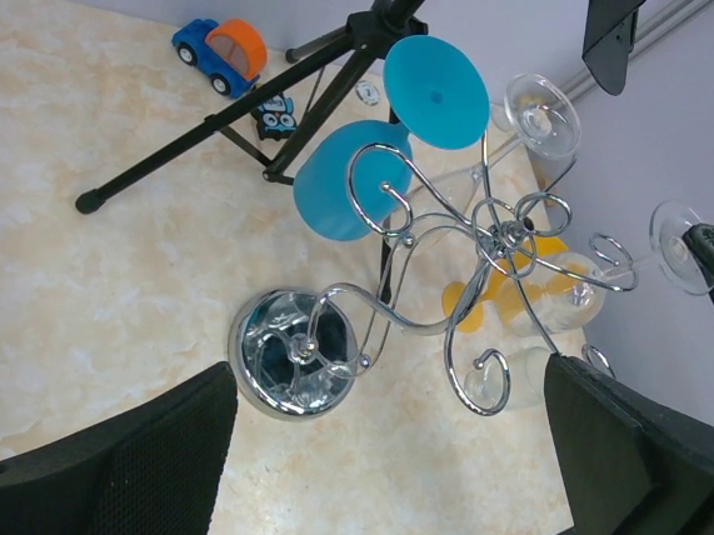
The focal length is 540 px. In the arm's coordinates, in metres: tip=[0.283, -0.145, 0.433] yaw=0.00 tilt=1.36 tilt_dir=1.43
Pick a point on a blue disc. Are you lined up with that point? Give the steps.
Blue disc: pixel (434, 86)
Going straight down, the gripper lands at: (129, 494)
Offset right in the image ≈ 0.072 m
Offset up in the image ≈ 0.213 m
Image right, in the arm's axes = (cos(yaw), sin(yaw)) = (cos(0.00), sin(0.00)) = (1.000, 0.000)
Image up, in the arm's axes = (-sin(yaw), cos(yaw)) = (0.000, 1.000)
Move = offset right · image right + offset up · image up = 0.072 · (1.000, 0.000) + 0.213 · (0.000, 1.000) = (0.072, 0.213) m
New position = tip + move = (0.283, -0.145) + (0.072, 0.213) = (0.355, 0.068) m
Length of the move = √(0.072² + 0.213²) = 0.225 m
Lined up (within 0.02 m)? 0.225 ≥ 0.02, so no
